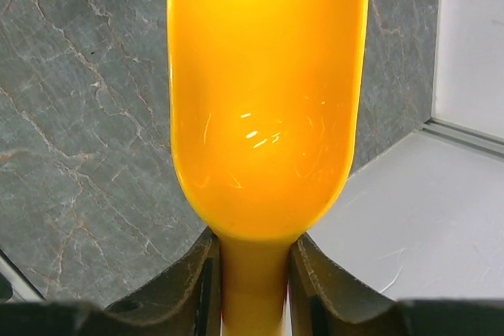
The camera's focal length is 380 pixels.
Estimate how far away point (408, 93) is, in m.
0.667
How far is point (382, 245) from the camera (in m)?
0.584
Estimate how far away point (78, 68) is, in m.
0.347
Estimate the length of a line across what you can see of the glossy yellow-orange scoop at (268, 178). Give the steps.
Actual size ≈ 5.3 cm
Endpoints: (178, 178), (347, 178)
Apparent size = 347 - 178 = 169 px
